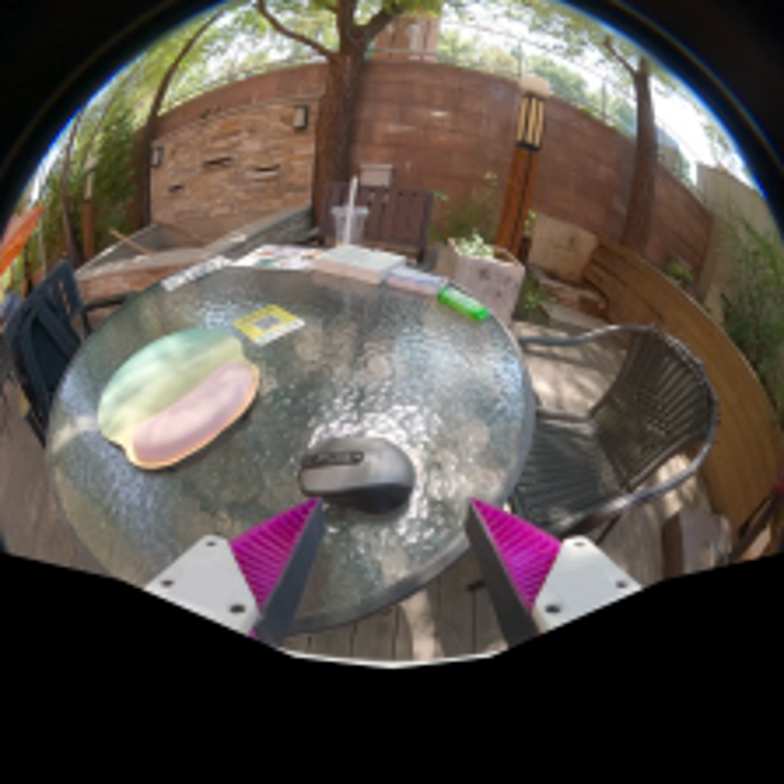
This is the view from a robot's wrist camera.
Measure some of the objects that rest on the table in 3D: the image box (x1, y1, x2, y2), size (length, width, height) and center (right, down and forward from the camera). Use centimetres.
black computer mouse: [298, 438, 416, 514], [8.9, 5.0, 3.3], [-2.8, 6.6, 23.3] cm

